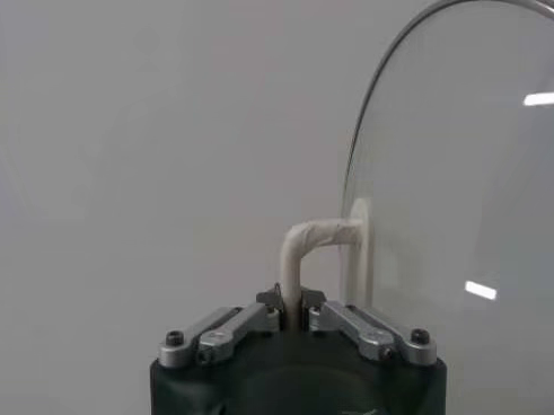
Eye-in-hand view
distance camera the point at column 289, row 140 0.501 m
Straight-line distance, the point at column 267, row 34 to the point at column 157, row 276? 0.372 m
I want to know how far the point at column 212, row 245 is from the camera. 0.529 m
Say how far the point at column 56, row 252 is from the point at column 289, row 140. 0.383 m
